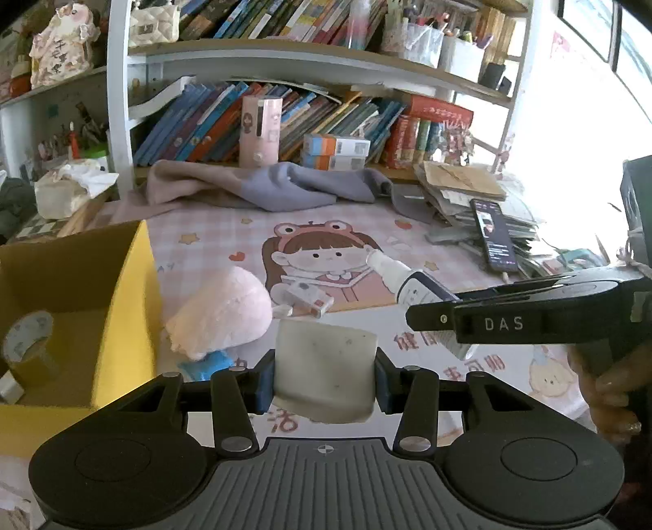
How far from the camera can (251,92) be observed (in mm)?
555

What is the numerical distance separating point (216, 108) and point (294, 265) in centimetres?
42.1

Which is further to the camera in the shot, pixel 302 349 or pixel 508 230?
pixel 508 230

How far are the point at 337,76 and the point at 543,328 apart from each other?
2.699ft

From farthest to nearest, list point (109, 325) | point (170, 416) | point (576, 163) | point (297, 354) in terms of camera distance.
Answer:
point (576, 163)
point (109, 325)
point (297, 354)
point (170, 416)

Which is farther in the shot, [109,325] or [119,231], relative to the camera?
[119,231]

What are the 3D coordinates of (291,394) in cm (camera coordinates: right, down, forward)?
(-1.5, 4.7, 12.0)

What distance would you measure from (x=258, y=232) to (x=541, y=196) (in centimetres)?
117.5

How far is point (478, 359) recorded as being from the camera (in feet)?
1.117

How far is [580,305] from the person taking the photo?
0.296 feet

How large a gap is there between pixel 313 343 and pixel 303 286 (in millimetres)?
262

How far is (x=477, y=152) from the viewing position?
76.7cm

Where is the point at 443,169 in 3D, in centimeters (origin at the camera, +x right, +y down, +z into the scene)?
(26.4, -25.4, 62.1)

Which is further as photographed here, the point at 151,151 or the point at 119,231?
the point at 151,151

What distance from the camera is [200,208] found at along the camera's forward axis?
1.750ft

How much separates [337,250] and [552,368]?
382 millimetres

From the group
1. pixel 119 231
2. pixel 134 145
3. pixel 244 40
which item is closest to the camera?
pixel 119 231

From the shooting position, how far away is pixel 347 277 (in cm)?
43.3

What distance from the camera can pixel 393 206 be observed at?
651 millimetres

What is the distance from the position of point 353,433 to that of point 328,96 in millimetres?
645

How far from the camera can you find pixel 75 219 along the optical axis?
39.7 cm

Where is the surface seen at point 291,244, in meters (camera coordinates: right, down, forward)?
(-0.057, -0.060, 0.480)

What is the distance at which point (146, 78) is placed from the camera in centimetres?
57.8
